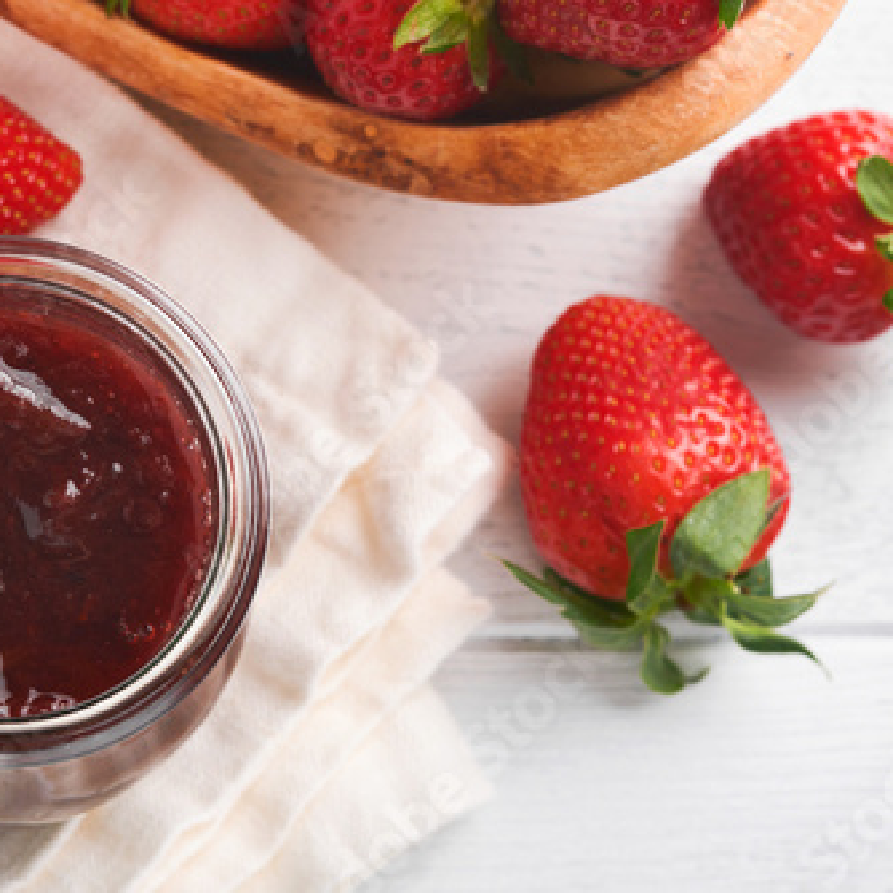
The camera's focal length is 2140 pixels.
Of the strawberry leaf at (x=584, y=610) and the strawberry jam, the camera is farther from the strawberry leaf.
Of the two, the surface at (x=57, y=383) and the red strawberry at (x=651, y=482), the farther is the red strawberry at (x=651, y=482).
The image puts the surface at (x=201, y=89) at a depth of 318mm.
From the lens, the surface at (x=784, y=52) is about 308mm away.
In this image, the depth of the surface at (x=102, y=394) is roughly 288mm.
